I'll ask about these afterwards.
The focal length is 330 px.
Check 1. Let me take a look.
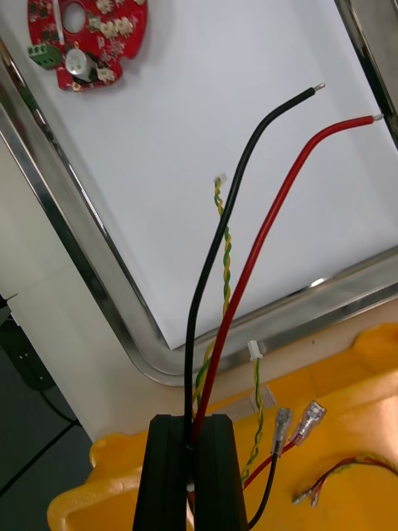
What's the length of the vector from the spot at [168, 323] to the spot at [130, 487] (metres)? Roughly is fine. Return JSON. {"value_m": 0.12}
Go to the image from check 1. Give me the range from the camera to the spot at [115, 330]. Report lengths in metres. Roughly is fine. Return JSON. {"value_m": 0.23}
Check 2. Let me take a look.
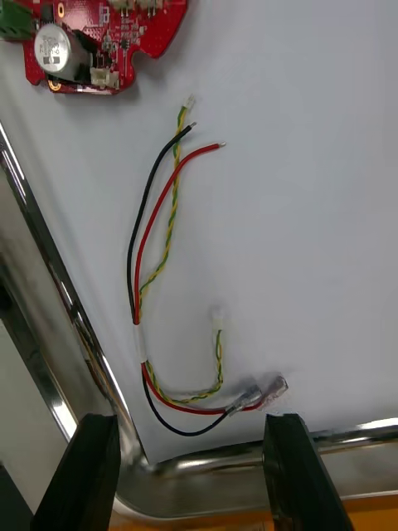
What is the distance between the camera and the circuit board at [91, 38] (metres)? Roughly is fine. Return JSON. {"value_m": 0.12}
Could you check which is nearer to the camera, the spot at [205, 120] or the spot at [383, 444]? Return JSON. {"value": "spot at [205, 120]"}
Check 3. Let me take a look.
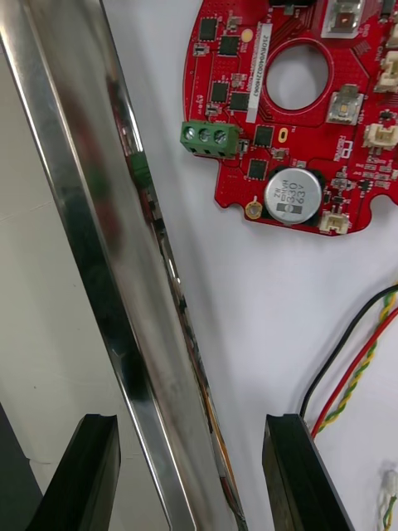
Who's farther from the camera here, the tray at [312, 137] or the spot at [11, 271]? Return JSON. {"value": "spot at [11, 271]"}
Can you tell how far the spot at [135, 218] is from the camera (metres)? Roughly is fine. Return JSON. {"value_m": 0.11}
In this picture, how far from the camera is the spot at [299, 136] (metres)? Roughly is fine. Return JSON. {"value_m": 0.10}
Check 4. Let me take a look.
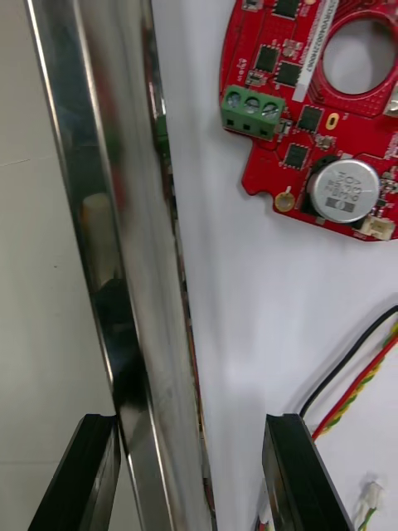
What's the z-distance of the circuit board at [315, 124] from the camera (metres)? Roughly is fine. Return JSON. {"value_m": 0.09}
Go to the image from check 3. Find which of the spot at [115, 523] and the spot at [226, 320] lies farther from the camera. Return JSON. {"value": "spot at [115, 523]"}
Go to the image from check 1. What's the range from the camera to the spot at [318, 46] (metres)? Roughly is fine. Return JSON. {"value_m": 0.21}
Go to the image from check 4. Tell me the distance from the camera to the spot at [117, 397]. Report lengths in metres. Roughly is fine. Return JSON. {"value_m": 0.10}
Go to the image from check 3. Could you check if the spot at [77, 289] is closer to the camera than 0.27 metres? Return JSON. {"value": true}
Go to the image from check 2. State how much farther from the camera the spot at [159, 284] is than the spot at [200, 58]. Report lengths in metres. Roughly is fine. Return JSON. {"value_m": 0.03}
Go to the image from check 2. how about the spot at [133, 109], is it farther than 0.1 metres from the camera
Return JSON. {"value": true}
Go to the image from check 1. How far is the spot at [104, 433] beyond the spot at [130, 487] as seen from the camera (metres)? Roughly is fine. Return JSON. {"value_m": 0.07}
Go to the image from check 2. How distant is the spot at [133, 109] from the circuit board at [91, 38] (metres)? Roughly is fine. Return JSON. {"value_m": 0.03}
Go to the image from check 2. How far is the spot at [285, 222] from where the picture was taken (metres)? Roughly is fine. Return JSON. {"value_m": 0.15}
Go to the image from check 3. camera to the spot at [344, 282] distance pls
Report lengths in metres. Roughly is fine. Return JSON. {"value_m": 0.12}
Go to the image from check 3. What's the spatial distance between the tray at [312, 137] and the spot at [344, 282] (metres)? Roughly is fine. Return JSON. {"value_m": 0.05}
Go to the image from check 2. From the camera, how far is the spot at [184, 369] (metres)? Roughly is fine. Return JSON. {"value_m": 0.18}
